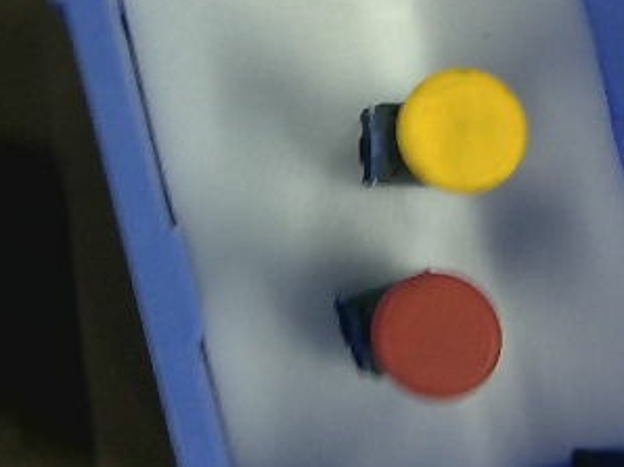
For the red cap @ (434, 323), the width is 44 mm.
